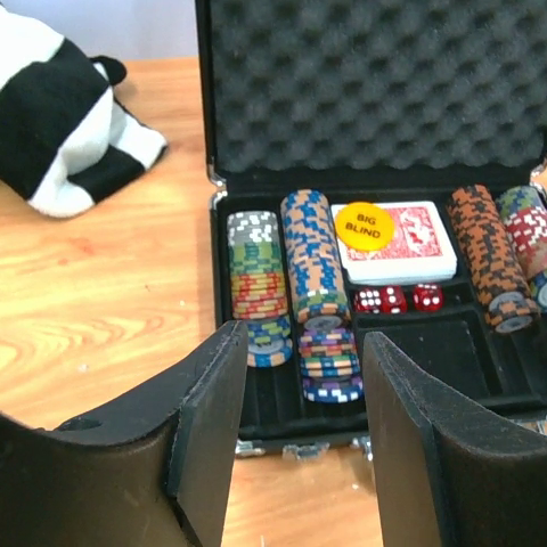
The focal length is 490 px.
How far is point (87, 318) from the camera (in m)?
0.367
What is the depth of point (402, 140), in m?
0.407
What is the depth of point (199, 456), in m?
0.086
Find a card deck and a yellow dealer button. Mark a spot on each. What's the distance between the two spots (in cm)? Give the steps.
Card deck: pixel (401, 244), depth ≈ 39.6 cm
Yellow dealer button: pixel (366, 223), depth ≈ 39.9 cm
Offset in the image plane ≈ 3.3 cm
Depth offset = 39.9 - 39.6 = 0.3 cm
Straight-line distance = √(offset in the image plane² + depth offset²) = √(3.3² + 0.3²) = 3.3 cm
